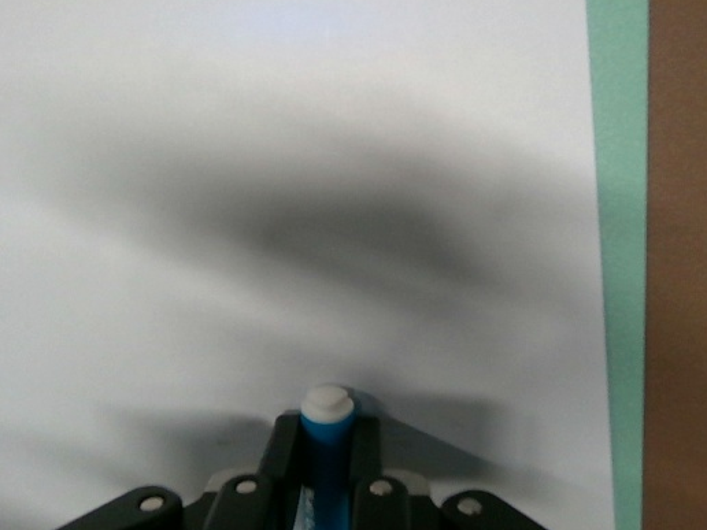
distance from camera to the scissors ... not in view
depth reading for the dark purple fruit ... no dark purple fruit in this image
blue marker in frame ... true
